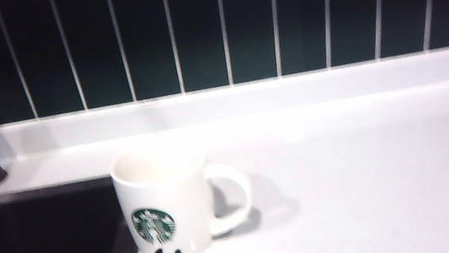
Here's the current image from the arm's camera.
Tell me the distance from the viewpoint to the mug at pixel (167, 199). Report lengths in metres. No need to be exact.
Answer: 0.30 metres
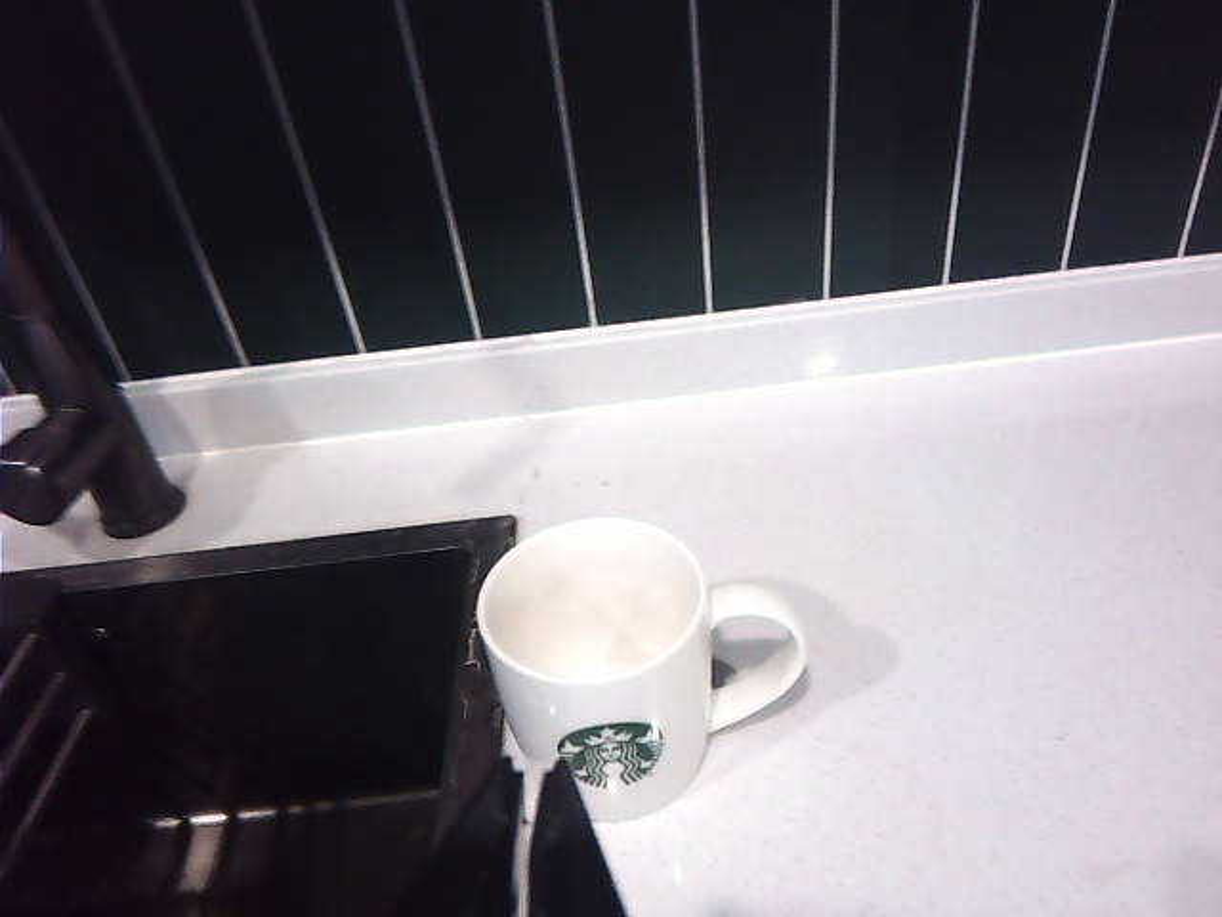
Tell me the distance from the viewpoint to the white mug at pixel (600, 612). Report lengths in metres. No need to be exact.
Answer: 0.37 metres
